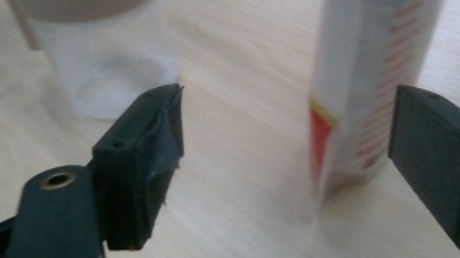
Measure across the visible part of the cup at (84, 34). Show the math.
True size ~ 7.2 cm
Edge pixels: (39, 46), (161, 15)
Size in the image = sqrt((161 - 39)**2 + (46 - 15)**2) = 126 px
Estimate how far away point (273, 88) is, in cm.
25.3
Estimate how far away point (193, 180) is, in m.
0.196
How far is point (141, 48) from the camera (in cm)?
21.3
